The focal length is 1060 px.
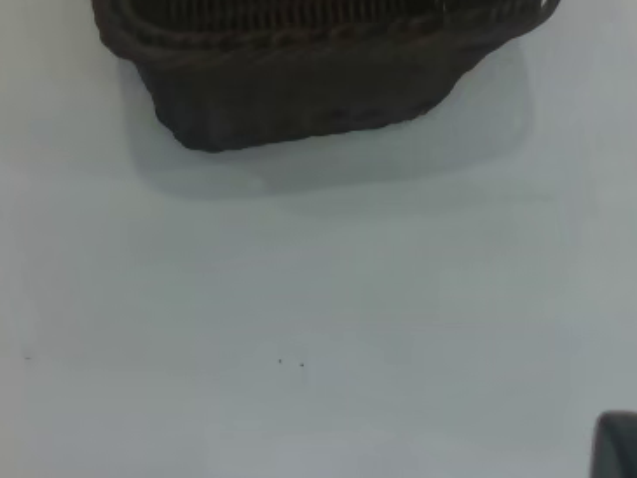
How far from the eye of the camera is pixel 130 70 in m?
0.53

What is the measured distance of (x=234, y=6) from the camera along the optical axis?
0.54 meters

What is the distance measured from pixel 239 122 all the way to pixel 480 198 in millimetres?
121

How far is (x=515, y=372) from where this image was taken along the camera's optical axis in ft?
1.51

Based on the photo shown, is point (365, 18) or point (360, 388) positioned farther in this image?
point (365, 18)

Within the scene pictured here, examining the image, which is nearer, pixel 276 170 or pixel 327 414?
pixel 327 414

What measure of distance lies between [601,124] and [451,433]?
0.18m

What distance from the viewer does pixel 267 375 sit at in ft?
1.49

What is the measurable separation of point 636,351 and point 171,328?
20.4cm

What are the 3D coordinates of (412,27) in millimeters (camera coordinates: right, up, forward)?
(37, 84, 420)

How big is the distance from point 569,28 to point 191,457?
299mm

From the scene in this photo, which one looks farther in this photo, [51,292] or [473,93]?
[473,93]

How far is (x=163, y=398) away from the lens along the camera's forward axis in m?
0.45

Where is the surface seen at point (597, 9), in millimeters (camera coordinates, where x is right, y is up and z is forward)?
(149, 123, 567)

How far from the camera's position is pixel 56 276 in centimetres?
47.4

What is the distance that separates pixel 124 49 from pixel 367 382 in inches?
6.77

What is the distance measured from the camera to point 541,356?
466 millimetres

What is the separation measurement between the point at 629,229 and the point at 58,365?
267mm

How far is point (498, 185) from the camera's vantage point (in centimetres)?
50.9

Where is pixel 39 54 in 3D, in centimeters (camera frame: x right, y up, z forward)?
(-13.9, 9.2, 53.2)

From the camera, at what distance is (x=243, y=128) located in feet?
1.58
